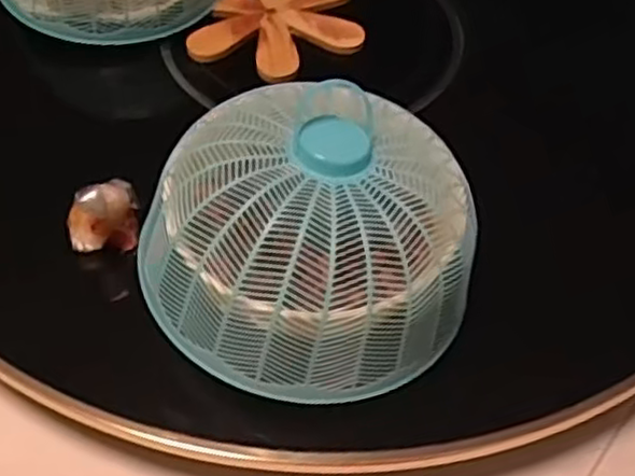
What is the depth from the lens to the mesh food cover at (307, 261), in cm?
46.0
